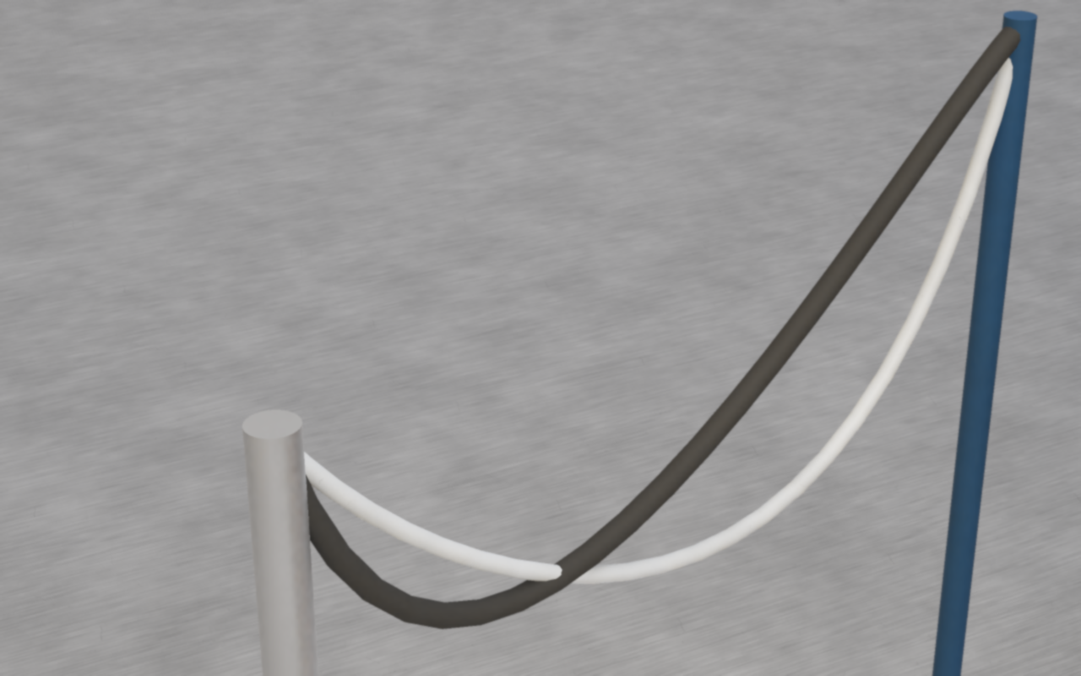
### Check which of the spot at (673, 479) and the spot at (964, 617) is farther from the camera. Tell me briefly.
Farther: the spot at (964, 617)

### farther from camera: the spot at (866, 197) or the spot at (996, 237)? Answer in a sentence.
The spot at (866, 197) is farther.

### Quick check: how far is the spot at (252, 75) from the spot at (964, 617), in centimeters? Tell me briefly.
roughly 129.0cm

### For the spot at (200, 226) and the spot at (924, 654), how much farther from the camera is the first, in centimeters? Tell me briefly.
About 57.2cm.

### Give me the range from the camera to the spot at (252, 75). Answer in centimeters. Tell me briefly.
Somewhere near 207.1cm.

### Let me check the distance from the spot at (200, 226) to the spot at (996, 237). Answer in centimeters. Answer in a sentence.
That's roughly 97.5cm.

